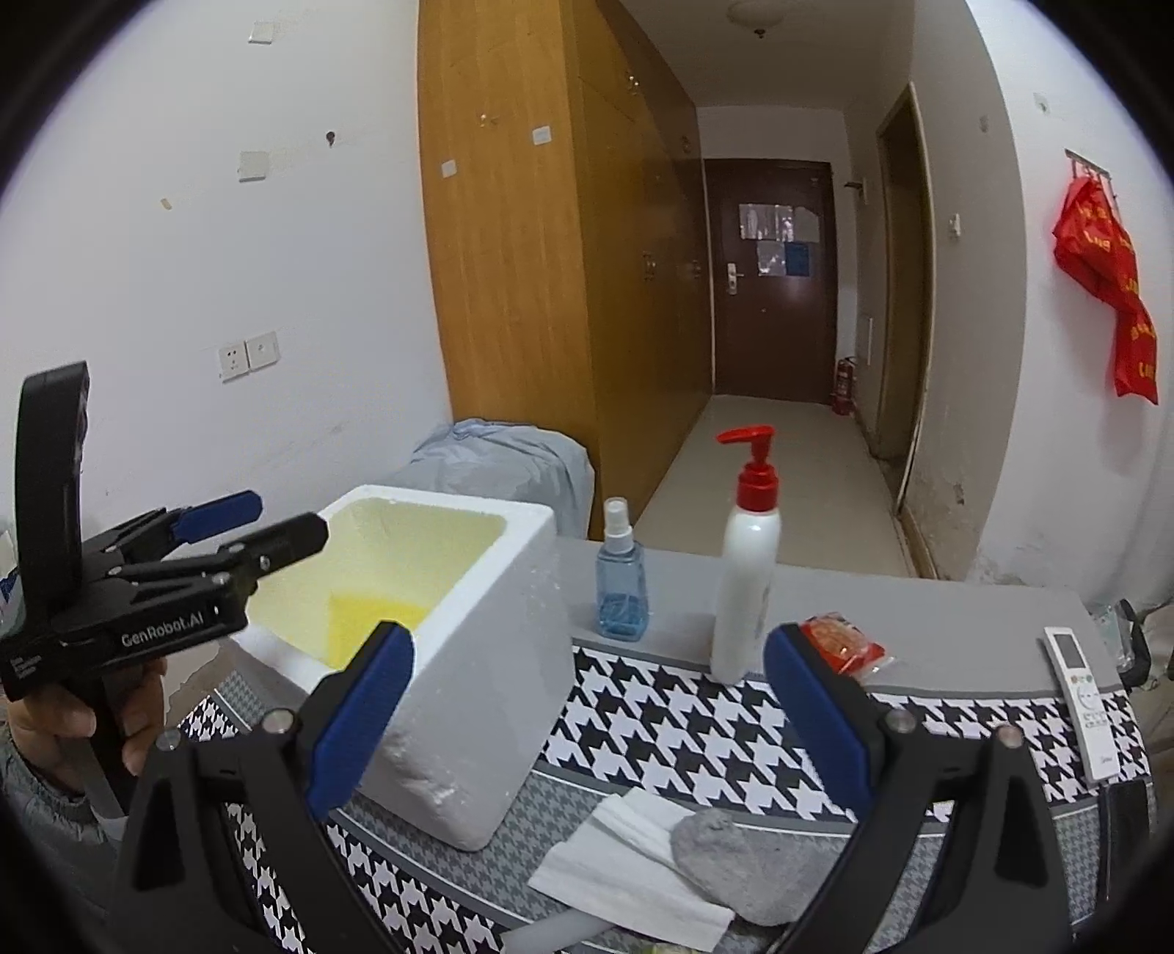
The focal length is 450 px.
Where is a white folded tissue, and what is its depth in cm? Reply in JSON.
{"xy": [624, 867], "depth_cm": 18.4}
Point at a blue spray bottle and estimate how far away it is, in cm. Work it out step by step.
Pixel: (621, 580)
Edge pixels: (595, 570), (644, 569)
Span in pixels = √((644 − 595)² + (570 − 569)²) = 49 px
Actual span ≈ 3.8 cm
Distance from the camera = focal length × actual span ÷ span in pixels = 450 × 3.8 ÷ 49 = 34.9 cm
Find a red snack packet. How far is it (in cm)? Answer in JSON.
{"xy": [841, 646], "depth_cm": 29.6}
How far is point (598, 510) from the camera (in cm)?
149.8
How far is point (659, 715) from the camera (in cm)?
29.6
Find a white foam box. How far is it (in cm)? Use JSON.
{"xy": [470, 705], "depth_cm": 19.0}
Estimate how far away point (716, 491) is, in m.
2.10
